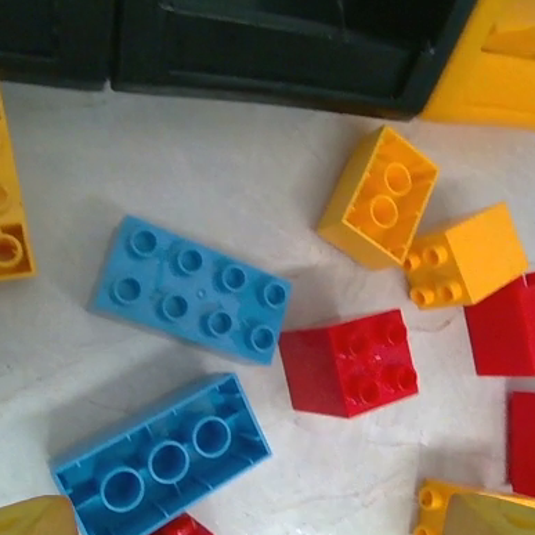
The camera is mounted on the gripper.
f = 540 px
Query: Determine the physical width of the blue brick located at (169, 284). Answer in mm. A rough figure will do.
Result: Width-wise, the blue brick located at (169, 284) comes in at 31mm.
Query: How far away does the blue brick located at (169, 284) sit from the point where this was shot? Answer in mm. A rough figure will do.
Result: Looking through the camera, the blue brick located at (169, 284) is about 178mm away.
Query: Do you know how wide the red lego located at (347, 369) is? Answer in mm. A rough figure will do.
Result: The breadth of the red lego located at (347, 369) is about 31mm.
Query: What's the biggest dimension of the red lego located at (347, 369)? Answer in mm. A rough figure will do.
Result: The longest measurement of the red lego located at (347, 369) is around 48mm.
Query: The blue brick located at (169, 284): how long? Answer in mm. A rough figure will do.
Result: From one end to the other, the blue brick located at (169, 284) is roughly 63mm.
